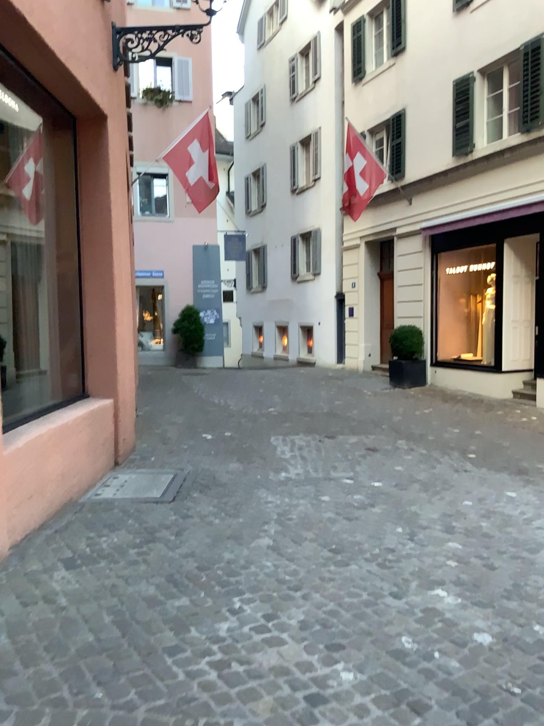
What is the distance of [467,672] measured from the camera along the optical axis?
239 cm

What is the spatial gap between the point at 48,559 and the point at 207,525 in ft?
3.41

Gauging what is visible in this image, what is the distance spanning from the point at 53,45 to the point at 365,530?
4.00m

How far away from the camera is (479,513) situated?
463cm

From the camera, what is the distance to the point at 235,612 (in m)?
2.78

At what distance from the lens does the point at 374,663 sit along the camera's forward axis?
2418 millimetres

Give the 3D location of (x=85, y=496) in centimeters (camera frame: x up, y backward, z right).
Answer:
(-107, -459, -141)

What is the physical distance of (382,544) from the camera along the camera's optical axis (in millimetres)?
3787

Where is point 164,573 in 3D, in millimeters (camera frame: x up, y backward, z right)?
(-1149, -3189, -562)

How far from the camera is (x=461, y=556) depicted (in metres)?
3.71

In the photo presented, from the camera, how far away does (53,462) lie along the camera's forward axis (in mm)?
4152

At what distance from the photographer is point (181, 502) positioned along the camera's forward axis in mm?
4484

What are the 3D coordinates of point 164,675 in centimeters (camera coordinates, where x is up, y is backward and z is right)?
(-119, -225, -40)

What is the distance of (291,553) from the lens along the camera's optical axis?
3543mm

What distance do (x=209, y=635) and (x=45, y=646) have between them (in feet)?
2.16
